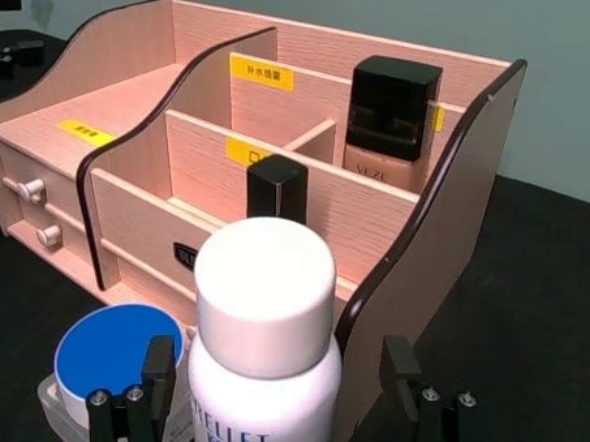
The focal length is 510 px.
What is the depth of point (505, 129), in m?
0.291
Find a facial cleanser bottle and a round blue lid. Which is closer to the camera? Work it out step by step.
Facial cleanser bottle: at (265, 361), depth ~ 12.2 cm
Round blue lid: at (99, 355), depth ~ 21.4 cm
Depths: 12.2 < 21.4
Closer to the camera: facial cleanser bottle
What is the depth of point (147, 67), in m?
0.423
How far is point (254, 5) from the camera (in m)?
0.555
